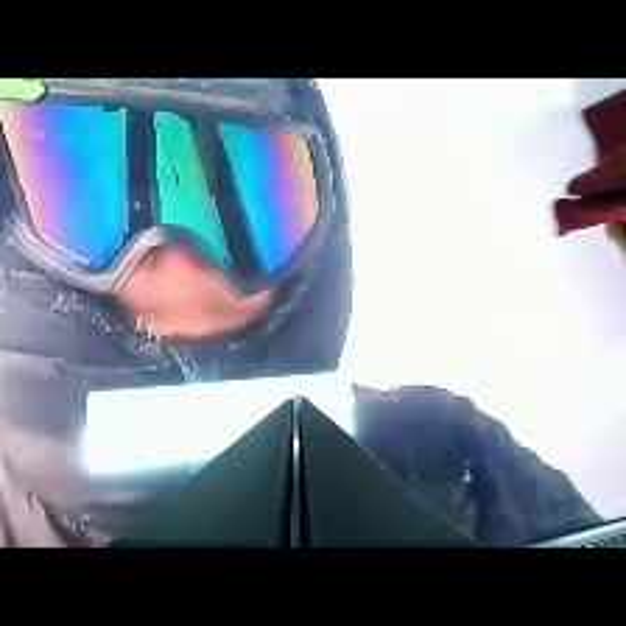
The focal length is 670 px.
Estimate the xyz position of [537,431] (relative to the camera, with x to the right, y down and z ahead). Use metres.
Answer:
(0.249, 0.109, 0.679)

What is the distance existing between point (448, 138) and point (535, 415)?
0.337m

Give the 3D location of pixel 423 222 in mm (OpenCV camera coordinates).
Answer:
(142, -110, 727)

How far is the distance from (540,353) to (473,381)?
10.1cm

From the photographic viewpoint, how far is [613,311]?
78.6cm

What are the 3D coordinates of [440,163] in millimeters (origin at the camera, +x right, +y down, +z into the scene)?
(170, -185, 772)

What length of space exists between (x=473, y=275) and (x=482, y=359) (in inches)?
3.81

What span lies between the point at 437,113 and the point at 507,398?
13.88 inches

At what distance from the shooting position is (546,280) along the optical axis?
764 millimetres

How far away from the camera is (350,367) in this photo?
2.047ft

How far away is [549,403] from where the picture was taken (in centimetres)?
69.7

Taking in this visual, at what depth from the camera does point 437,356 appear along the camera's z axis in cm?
66.6

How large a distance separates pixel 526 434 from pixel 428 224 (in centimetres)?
24.2

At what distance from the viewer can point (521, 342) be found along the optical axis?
71.4cm

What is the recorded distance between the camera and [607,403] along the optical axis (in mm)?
728

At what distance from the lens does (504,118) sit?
845mm

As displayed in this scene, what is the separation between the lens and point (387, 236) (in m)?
0.700

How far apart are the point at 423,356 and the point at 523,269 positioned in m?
0.189
